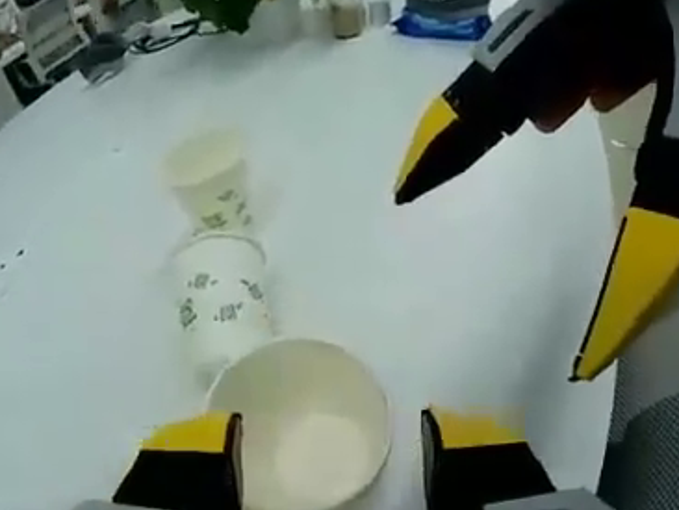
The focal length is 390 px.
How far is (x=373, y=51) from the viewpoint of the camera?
0.578m

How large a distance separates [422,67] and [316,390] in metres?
0.510

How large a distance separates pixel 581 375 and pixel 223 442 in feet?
0.312

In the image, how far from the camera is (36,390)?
9.99 inches

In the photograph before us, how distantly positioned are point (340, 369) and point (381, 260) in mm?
163

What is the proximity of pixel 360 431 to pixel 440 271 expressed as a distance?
179mm

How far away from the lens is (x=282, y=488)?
0.130m

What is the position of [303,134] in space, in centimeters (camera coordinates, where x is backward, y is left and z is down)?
(-43.8, 4.2, -13.9)

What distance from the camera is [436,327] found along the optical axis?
270 mm

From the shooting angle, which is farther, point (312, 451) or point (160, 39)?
point (160, 39)

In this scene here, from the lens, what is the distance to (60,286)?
32.7 centimetres

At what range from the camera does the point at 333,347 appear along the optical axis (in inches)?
6.29

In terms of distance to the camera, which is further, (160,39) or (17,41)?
(17,41)

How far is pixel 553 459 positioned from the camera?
0.648ft

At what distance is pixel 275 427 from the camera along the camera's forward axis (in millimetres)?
154

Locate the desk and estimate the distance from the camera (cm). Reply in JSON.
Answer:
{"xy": [2, 345], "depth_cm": 28.3}

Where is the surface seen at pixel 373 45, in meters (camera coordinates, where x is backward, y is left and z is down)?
(-0.598, -0.061, -0.354)

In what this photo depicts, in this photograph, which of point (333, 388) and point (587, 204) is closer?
point (333, 388)
